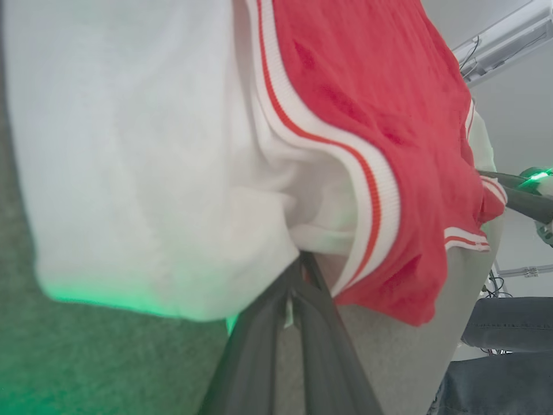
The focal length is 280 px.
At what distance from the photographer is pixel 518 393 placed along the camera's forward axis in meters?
0.463

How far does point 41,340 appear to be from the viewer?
0.061 m

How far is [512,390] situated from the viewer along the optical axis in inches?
18.56

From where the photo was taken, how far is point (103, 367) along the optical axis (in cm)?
6.7

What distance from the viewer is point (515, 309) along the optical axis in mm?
709
